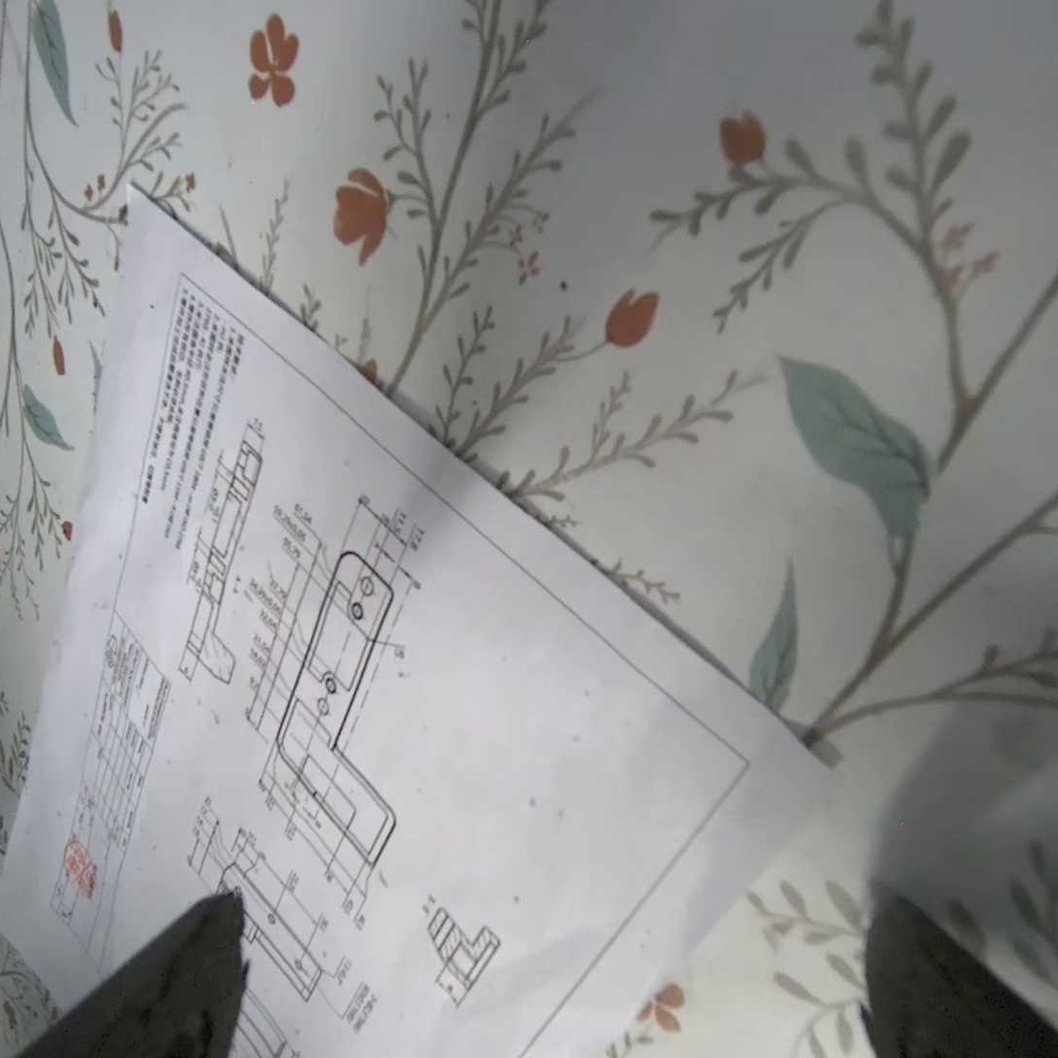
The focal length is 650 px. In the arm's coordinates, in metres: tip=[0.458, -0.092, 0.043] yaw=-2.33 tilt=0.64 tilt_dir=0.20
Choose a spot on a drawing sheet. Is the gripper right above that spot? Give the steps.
Drawing sheet: at (367, 717)
Spot straight below the gripper: (635, 839)
Gap right in the image ≈ -0.068 m
Gap up in the image ≈ 0.010 m
Image right, in the arm's axes = (cos(yaw), sin(yaw)) = (cos(-2.33), sin(-2.33)) = (-0.688, -0.725)
Image up, in the arm's axes = (-sin(yaw), cos(yaw)) = (0.725, -0.688)
Move = gap right × image right + gap up × image up = -0.068 × (-0.688, -0.725) + 0.010 × (0.725, -0.688) = (0.054, 0.042) m
Goal = tip + move = (0.458, -0.092) + (0.054, 0.042) = (0.512, -0.050) m
Length of the move = √(0.054² + 0.042²) = 0.068 m
Lined up (within 0.02 m)? 0.068 ≥ 0.02, so no
